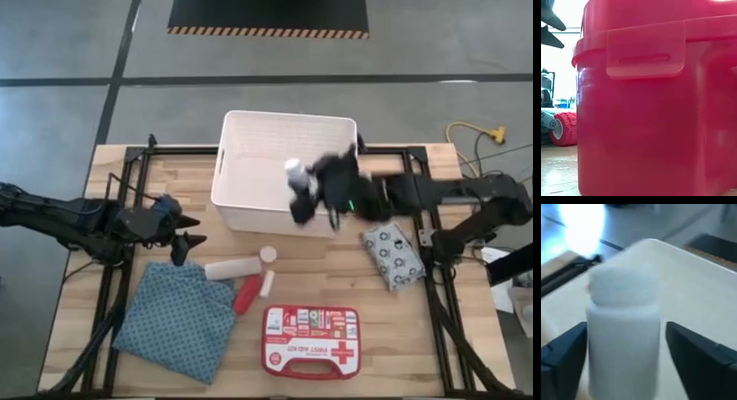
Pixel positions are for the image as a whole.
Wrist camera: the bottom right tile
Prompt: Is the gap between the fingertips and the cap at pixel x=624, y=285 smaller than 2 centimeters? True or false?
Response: false

